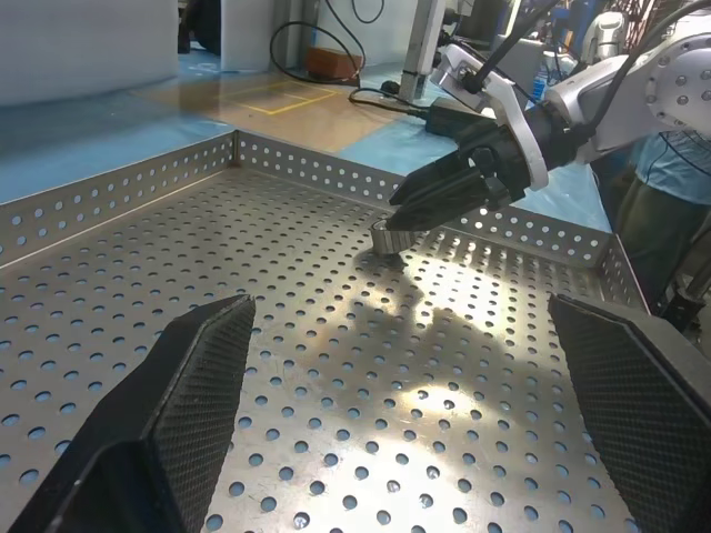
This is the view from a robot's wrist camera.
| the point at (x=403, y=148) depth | 0.663 meters |
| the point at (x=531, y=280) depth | 0.363 meters |
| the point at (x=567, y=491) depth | 0.195 meters |
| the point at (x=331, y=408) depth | 0.221 meters |
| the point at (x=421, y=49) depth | 0.836 meters |
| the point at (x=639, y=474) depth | 0.071 meters |
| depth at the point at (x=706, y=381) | 0.064 meters |
